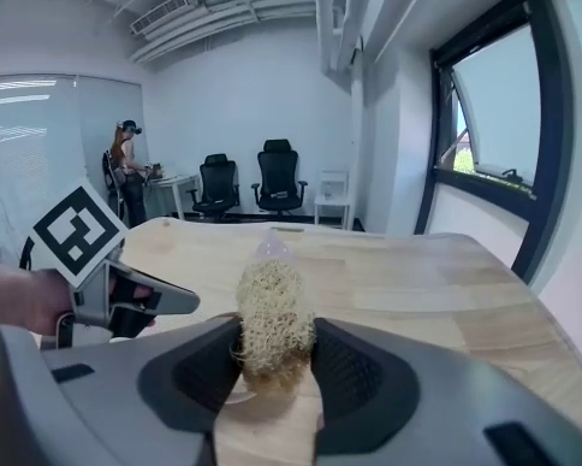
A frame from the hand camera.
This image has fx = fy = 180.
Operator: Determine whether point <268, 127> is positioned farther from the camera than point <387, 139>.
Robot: yep
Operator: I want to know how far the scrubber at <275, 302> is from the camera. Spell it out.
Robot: ten centimetres
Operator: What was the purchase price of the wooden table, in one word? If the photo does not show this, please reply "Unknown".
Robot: Unknown
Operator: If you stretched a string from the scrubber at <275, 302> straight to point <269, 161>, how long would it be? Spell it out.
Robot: two hundred thirty-seven centimetres
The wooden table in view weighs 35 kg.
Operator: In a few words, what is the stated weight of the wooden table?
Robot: 35 kg
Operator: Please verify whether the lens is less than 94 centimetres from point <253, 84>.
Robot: nope
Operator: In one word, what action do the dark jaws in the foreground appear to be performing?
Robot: Gripping
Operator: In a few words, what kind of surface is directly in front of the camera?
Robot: A light wooden tabletop
